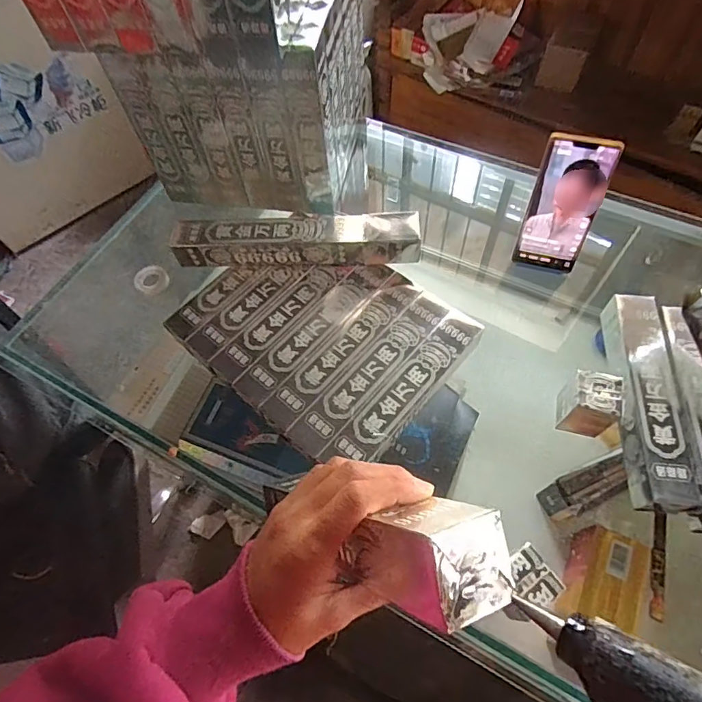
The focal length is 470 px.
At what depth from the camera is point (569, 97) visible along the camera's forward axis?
1.406m

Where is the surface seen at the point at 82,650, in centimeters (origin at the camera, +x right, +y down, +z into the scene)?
(-15.7, 17.5, 27.3)

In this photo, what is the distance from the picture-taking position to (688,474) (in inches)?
17.22

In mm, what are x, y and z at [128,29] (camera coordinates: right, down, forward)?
(-221, -318, 471)

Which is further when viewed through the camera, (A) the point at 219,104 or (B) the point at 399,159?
(B) the point at 399,159

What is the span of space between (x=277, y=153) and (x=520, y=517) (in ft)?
1.983

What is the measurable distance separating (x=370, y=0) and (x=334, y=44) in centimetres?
110.0

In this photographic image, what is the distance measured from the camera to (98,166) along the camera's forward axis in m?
1.610

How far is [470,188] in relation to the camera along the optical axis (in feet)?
7.662

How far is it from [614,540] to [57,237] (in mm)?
1800

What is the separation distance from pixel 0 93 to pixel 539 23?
156.6cm

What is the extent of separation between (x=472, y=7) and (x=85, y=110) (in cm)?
125.2

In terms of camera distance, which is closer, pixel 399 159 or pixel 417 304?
pixel 417 304

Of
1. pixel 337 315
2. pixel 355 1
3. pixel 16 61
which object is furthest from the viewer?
pixel 16 61

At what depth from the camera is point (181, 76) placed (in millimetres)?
513

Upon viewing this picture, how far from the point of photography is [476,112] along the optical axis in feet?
4.845

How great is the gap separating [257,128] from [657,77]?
1.303m

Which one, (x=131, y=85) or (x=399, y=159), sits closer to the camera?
(x=131, y=85)

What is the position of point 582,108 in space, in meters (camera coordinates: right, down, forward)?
(0.680, -0.709, 1.406)

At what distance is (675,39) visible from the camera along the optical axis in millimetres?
1256

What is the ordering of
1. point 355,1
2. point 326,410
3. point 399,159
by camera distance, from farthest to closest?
point 399,159
point 355,1
point 326,410

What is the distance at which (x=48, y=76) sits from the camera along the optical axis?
138.0 cm

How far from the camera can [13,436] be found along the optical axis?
67.8 centimetres
